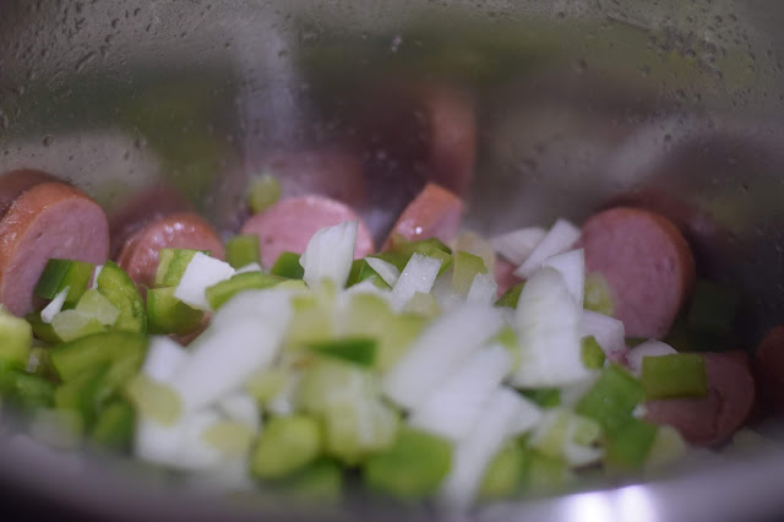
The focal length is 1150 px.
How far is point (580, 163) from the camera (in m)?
0.280
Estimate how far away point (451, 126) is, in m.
0.286
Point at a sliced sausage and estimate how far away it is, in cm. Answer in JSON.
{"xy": [301, 226], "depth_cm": 27.9}
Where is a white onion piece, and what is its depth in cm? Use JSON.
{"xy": [440, 352], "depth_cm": 20.0}
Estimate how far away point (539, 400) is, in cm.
21.1
